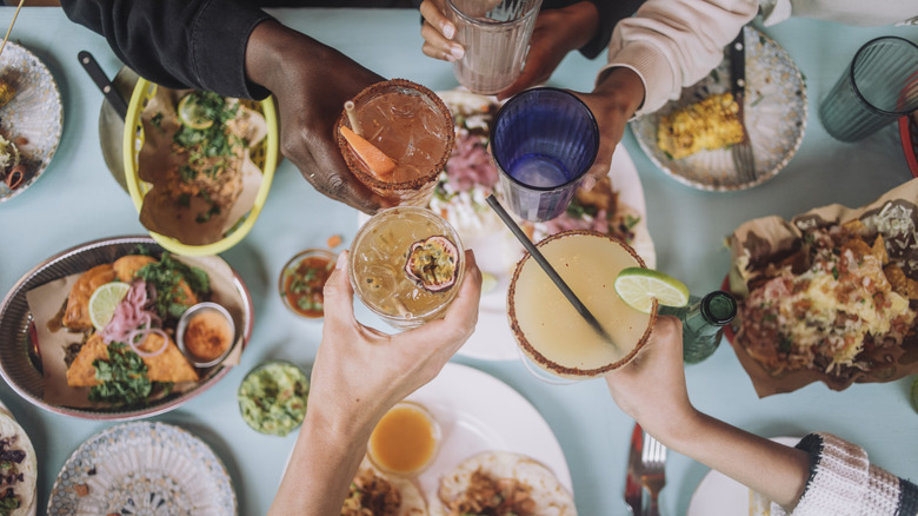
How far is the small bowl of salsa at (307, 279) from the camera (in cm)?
74.7
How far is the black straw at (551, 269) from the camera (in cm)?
58.0
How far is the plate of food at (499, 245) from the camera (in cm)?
75.3
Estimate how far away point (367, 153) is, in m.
0.565
